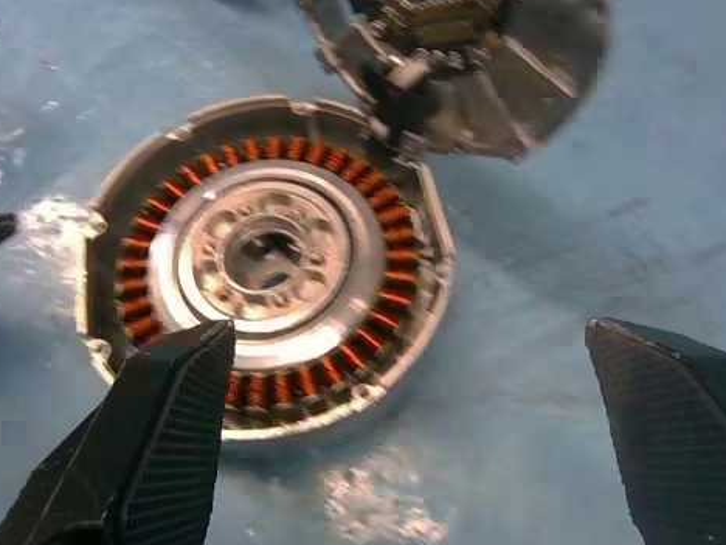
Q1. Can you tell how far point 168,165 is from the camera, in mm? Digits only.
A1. 174

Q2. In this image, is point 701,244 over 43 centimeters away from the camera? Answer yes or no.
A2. no

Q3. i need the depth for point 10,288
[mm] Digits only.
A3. 188

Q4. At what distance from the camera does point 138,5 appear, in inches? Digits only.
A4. 9.4

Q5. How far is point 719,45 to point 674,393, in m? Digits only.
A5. 0.187

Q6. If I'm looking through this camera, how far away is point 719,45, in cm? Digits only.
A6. 21.8

